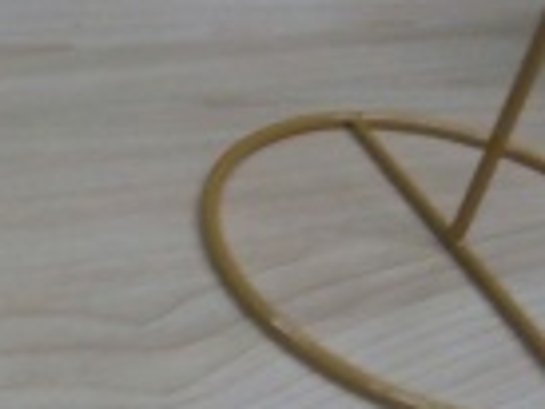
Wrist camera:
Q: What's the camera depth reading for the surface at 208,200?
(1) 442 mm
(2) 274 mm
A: (2)
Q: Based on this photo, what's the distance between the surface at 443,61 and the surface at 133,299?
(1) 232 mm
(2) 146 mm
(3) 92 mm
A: (1)
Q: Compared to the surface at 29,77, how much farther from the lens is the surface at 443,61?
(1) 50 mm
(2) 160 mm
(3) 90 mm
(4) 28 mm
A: (3)
